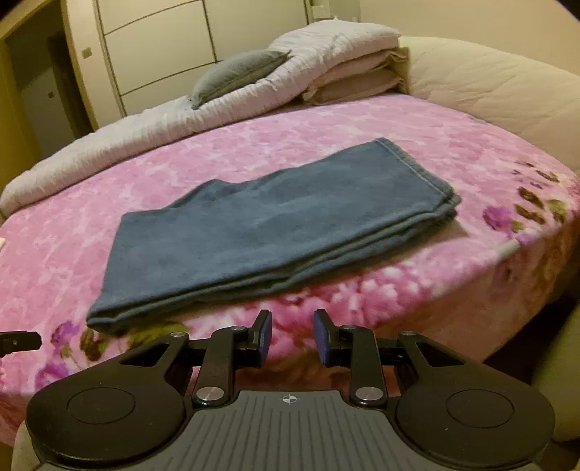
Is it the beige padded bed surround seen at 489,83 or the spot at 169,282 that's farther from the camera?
Farther: the beige padded bed surround seen at 489,83
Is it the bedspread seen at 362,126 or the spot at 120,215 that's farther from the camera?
Farther: the bedspread seen at 362,126
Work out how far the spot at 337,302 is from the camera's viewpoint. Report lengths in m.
I'd estimate 0.257 m.
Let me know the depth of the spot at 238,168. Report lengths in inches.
22.4 in from the camera.
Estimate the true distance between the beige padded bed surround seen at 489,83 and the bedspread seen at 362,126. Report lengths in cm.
Approximately 46.5 cm.
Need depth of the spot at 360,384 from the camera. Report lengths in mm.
It's about 60 mm away.
